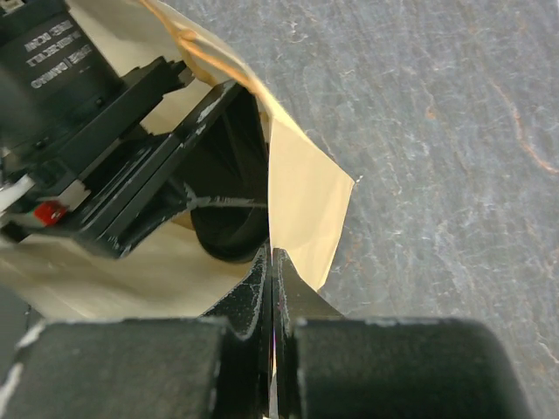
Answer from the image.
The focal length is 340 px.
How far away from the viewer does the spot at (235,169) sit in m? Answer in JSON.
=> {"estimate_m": 0.179}
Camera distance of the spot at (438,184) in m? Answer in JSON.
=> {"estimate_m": 0.495}
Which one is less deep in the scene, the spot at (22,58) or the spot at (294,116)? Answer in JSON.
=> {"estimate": "spot at (22,58)"}
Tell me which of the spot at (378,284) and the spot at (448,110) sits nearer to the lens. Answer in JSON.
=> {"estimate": "spot at (378,284)"}
